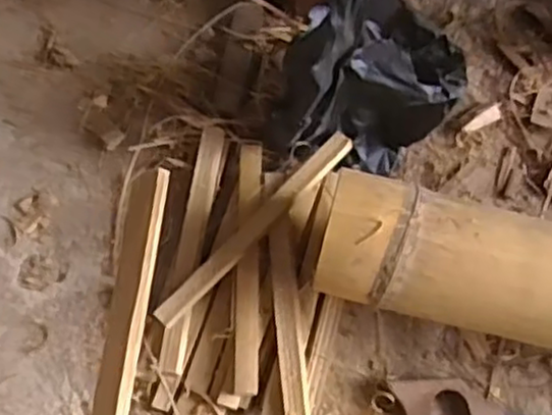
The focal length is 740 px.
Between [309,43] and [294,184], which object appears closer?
[309,43]

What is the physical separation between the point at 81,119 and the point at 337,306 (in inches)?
14.14

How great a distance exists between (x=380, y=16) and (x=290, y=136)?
0.151 metres

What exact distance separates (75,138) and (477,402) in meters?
0.517

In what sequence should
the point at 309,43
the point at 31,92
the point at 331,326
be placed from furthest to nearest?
the point at 31,92 > the point at 331,326 > the point at 309,43

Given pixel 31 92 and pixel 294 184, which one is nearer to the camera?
pixel 294 184

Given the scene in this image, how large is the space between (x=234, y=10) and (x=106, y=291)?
0.363 meters

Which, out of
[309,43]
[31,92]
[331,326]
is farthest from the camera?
[31,92]

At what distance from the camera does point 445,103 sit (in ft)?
2.444

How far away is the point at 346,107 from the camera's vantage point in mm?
779

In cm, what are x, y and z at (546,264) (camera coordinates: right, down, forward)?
(23.5, 5.1, 64.6)

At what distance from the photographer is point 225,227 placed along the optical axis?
2.618 feet

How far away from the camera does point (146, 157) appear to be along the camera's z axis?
828 millimetres

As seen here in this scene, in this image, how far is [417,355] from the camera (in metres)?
0.749

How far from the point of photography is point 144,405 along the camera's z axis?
70.7cm

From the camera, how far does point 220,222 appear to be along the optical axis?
80.1 cm

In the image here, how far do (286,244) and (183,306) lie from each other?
0.123m

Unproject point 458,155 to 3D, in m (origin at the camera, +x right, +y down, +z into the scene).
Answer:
(0.203, -0.056, 0.838)

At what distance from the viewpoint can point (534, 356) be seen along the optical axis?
2.478ft

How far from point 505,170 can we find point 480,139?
4.6 centimetres

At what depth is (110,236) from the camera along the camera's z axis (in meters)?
0.792

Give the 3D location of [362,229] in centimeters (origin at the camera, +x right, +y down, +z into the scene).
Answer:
(7.5, 2.1, 64.9)
